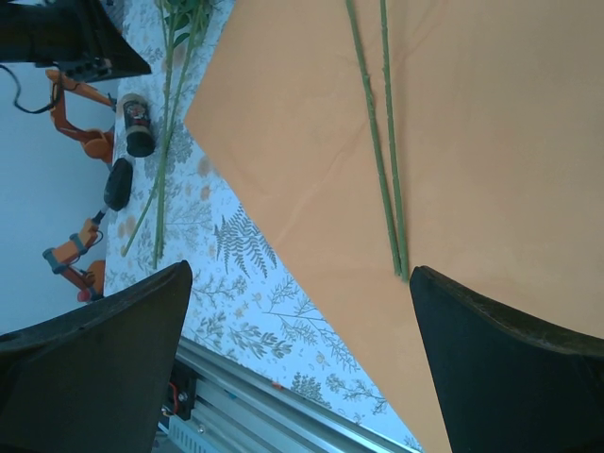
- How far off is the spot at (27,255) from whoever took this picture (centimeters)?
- 70 cm
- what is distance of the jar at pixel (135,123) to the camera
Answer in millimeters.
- 610 mm
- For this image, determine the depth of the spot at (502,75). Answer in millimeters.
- 272 mm
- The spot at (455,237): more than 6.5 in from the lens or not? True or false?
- true
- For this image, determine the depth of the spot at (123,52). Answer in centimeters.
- 48 cm
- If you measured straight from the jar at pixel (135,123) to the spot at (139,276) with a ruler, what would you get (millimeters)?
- 260 mm
